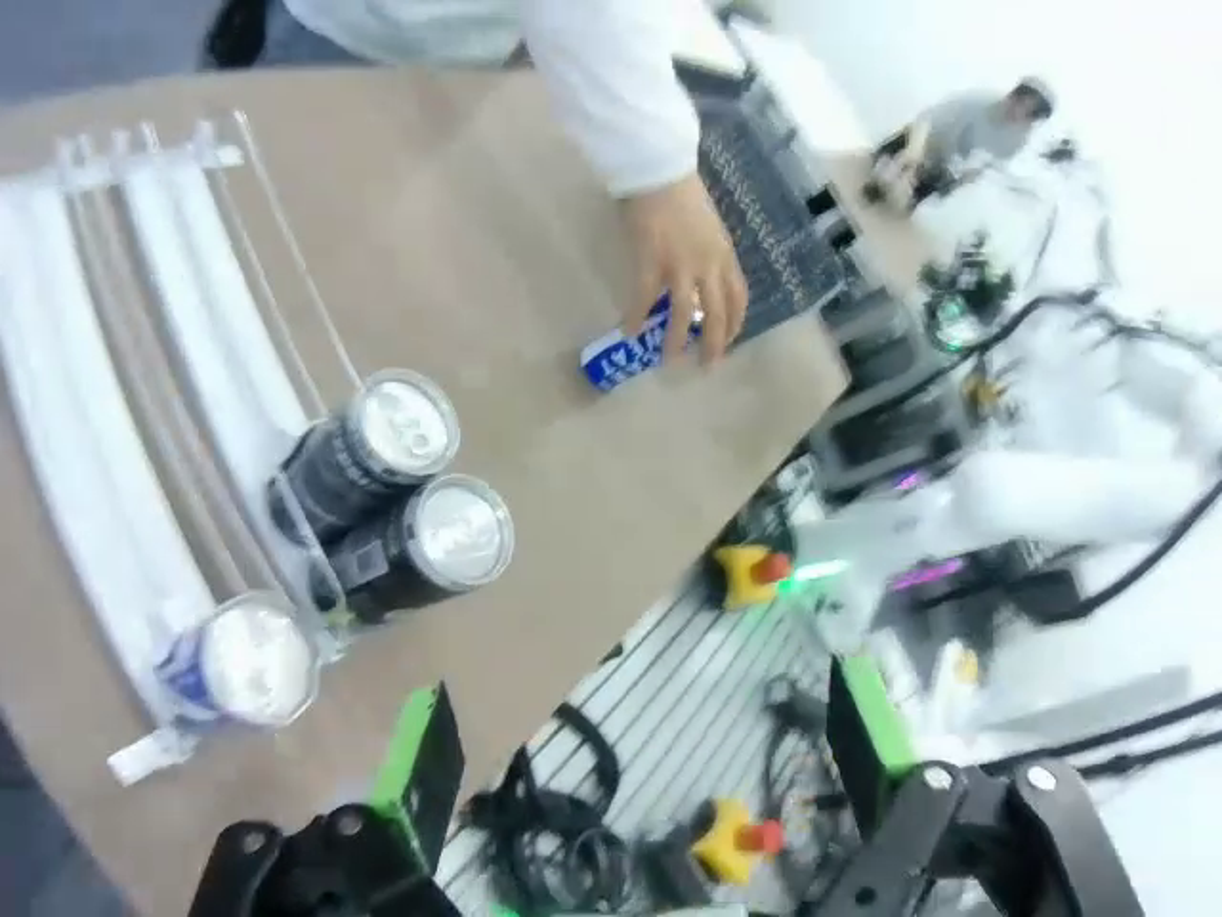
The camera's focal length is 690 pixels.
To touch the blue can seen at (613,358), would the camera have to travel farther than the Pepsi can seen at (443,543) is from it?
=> yes
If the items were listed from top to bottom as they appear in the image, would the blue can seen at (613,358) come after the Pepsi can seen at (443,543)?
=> no
